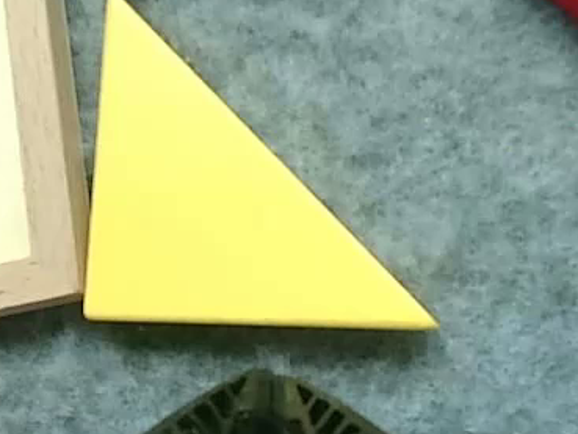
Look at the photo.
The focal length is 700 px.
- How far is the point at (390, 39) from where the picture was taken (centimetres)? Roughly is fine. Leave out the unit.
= 14
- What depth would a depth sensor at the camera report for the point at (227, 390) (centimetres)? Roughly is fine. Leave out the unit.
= 12
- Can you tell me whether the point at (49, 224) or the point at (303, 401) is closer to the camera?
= point at (303, 401)
